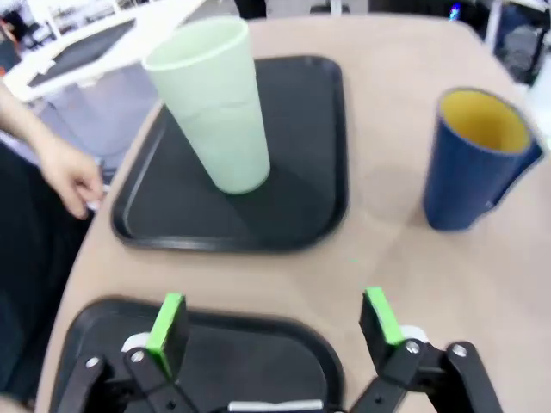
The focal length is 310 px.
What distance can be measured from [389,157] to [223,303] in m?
0.229

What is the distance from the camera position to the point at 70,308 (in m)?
0.281

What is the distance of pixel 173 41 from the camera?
0.757 feet

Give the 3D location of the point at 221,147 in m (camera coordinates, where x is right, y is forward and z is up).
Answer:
(-0.046, 0.264, 0.056)

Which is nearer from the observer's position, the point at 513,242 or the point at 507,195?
the point at 513,242

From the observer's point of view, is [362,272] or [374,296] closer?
[374,296]

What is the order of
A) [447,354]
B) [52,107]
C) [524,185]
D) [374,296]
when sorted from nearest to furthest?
[447,354], [374,296], [524,185], [52,107]

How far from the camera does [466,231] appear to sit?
0.258 m

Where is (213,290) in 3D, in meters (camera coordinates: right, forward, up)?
(-0.055, 0.270, -0.070)

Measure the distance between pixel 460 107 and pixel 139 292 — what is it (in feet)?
1.096

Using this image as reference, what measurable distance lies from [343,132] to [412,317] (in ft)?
0.702

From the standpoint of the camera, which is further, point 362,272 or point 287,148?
point 287,148

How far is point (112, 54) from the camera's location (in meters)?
0.708

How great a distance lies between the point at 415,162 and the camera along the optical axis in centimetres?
31.4

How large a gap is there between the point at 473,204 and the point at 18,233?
50.1cm

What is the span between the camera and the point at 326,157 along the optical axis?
0.333 metres

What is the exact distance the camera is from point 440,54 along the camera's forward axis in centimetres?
44.1

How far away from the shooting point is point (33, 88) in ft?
2.516

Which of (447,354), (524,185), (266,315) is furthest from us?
(524,185)

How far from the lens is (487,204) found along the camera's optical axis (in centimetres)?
21.7

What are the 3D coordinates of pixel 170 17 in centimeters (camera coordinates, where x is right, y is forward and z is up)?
(-32.9, 80.6, 61.3)

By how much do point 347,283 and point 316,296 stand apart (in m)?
0.028

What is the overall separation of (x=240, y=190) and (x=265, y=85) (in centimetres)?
20.3
